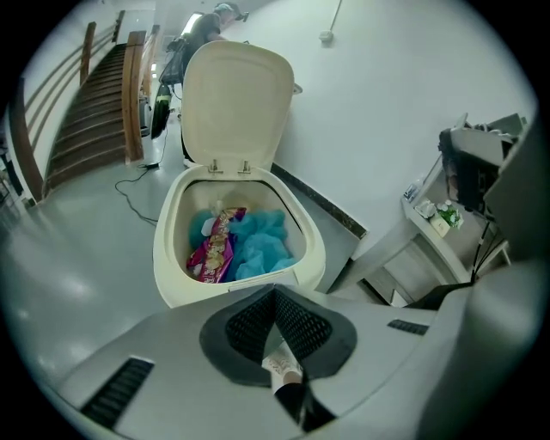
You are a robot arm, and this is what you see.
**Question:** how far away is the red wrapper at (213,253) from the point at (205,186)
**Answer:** roughly 0.151 meters

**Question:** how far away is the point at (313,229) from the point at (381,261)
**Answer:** roughly 0.651 meters

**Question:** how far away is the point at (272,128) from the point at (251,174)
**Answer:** roughly 0.114 meters

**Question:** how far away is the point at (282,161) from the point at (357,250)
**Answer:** roughly 1.095 meters

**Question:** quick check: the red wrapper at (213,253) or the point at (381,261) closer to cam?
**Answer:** The red wrapper at (213,253) is the nearer one.

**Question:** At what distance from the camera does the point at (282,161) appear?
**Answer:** It's 1.256 meters away.

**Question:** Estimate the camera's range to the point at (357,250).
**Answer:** Approximately 0.955 meters.

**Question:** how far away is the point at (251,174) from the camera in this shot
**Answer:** That's 0.289 meters.

